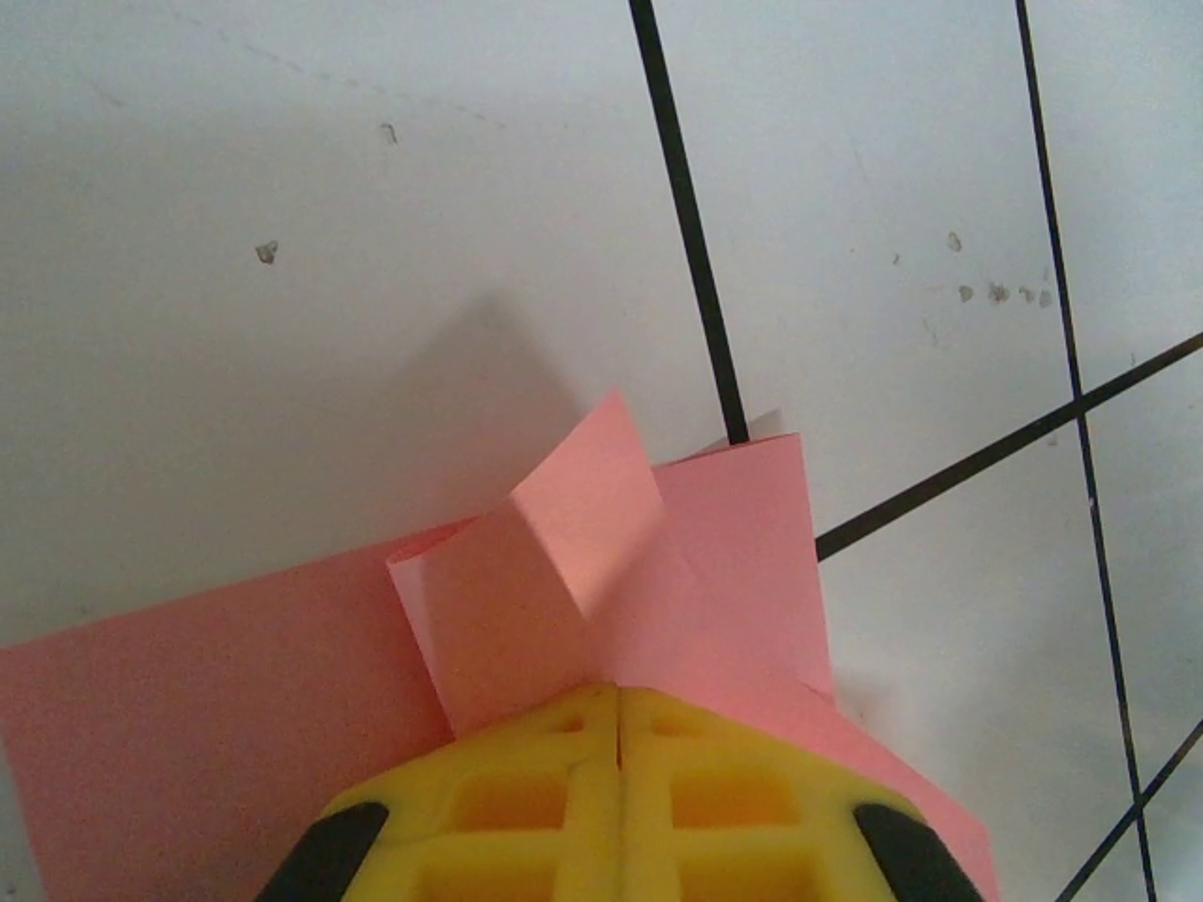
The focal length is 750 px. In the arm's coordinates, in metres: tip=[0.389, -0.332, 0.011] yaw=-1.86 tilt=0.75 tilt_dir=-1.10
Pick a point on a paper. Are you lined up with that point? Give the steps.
Paper: at (566, 566)
Where the gripper would land if lowered straight down: (599, 721)
Offset right in the image ≈ -0.009 m
Offset up in the image ≈ 0.021 m
Image right, in the arm's axes = (cos(yaw), sin(yaw)) = (cos(-1.86), sin(-1.86)) = (-0.285, -0.958)
Image up, in the arm's axes = (-sin(yaw), cos(yaw)) = (0.958, -0.285)
Move = offset right × image right + offset up × image up = -0.009 × (-0.285, -0.958) + 0.021 × (0.958, -0.285) = (0.023, 0.003) m
Target = tip + move = (0.389, -0.332) + (0.023, 0.003) = (0.412, -0.329) m
Length of the move = √(0.023² + 0.003²) = 0.023 m
Lined up (within 0.02 m)? 0.023 ≥ 0.02, so no
